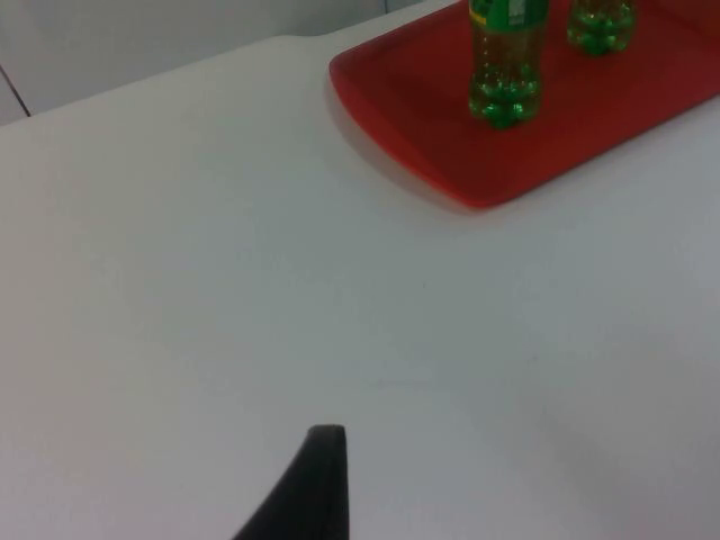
**Question:** what is distance between the tray at (x=405, y=91) and the point at (x=291, y=218)
Reply in plain English.
**Answer:** Straight line: 0.182 m.

**Question:** Are the camera and the point at (x=594, y=56) separated by more than 0.9 m? (yes/no)
**Answer:** no

**Question:** Would you say the tray at (x=405, y=91) sits under 0.4 m away from the camera? (yes/no)
**Answer:** no

**Question:** What is the distance between the camera and the point at (x=291, y=218)? Reply in plain English.
**Answer:** 0.567 m.

**Question:** In terms of distance to the camera, which is greater: the point at (x=273, y=367) or the point at (x=281, y=242)? Reply in plain English.
**Answer:** I think the point at (x=281, y=242).

**Question:** Distance of the point at (x=142, y=258) from the lens? Reply in plain English.
**Answer:** 0.556 m or so.

**Question:** distance from the point at (x=674, y=143) to the point at (x=273, y=367)? Reply in plain English.
**Answer:** Looks like 0.376 m.

**Question:** The point at (x=674, y=143) and the point at (x=113, y=456): which is further from the camera? Reply in plain English.
**Answer:** The more distant is the point at (x=674, y=143).

